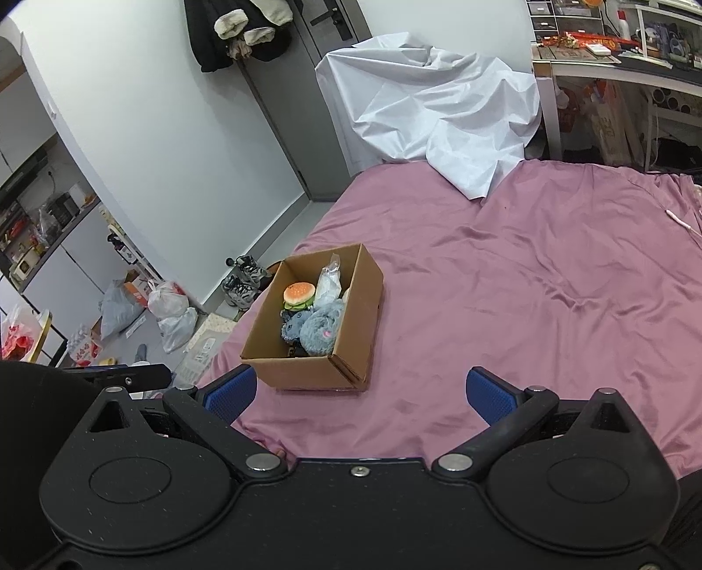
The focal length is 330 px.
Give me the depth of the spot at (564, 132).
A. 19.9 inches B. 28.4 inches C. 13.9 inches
B. 28.4 inches
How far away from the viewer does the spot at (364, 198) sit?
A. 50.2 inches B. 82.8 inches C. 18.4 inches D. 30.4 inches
D. 30.4 inches
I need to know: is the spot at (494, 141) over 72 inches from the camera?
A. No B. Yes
A. No
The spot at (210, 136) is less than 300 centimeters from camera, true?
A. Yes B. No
A. Yes
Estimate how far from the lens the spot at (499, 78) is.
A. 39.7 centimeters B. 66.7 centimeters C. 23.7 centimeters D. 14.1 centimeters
B. 66.7 centimeters
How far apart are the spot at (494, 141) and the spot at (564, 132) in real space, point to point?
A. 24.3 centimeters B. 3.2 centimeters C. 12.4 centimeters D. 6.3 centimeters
A. 24.3 centimeters
